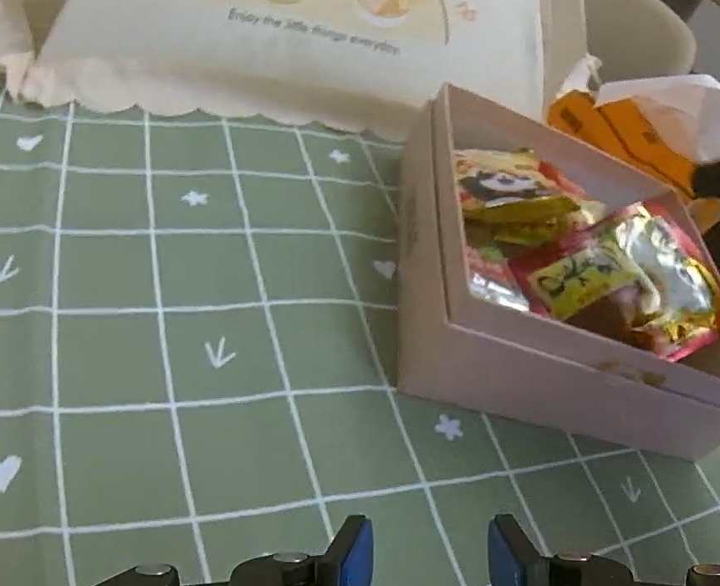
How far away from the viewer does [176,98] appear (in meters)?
0.38

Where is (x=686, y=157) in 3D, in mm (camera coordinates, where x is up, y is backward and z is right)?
(118, -452, 260)

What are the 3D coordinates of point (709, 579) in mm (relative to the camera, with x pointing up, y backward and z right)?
(-43, -77, 53)

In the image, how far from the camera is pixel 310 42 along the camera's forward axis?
396 mm

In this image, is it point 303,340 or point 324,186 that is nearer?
point 303,340

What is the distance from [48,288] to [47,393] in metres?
0.05

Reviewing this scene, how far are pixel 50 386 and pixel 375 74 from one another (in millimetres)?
294

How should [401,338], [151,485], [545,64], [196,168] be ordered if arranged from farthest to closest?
[545,64], [196,168], [401,338], [151,485]

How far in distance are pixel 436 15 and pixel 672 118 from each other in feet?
0.69

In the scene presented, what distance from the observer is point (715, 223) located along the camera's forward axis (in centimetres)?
46.4

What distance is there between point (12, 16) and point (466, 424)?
0.44 meters

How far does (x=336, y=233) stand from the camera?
0.34m

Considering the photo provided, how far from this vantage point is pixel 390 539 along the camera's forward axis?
0.23 meters

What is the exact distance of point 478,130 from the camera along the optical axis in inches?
15.66

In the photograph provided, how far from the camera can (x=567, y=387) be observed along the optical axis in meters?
0.28

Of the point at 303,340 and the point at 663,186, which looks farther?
the point at 663,186

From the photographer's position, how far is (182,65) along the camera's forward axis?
1.243ft

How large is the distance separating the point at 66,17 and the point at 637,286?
381 mm

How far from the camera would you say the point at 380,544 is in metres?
0.23

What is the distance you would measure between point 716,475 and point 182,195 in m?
0.35

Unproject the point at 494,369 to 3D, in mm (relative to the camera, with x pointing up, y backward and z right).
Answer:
(-33, -271, 59)

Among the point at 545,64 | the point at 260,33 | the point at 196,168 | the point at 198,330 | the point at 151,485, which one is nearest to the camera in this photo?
the point at 151,485
